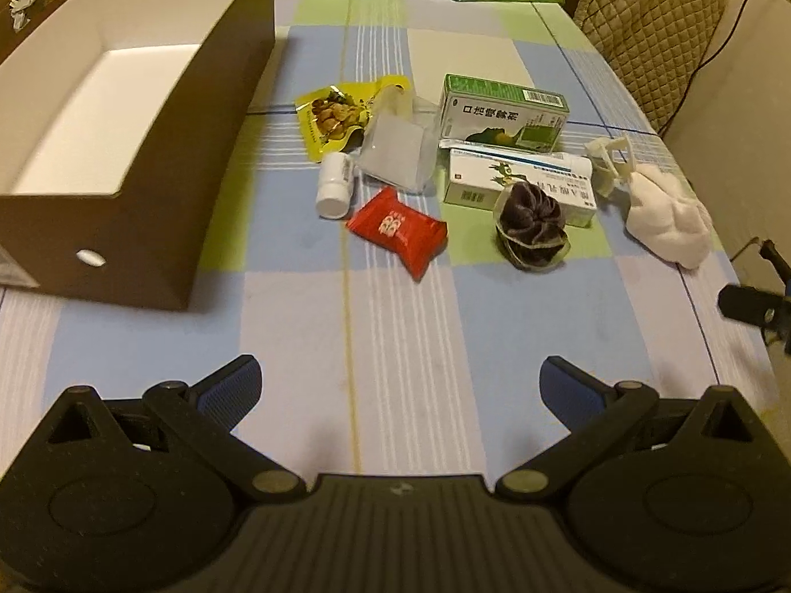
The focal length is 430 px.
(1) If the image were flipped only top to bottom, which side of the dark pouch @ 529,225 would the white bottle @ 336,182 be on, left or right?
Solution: left
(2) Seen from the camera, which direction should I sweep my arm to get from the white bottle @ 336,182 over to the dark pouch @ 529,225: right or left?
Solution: right
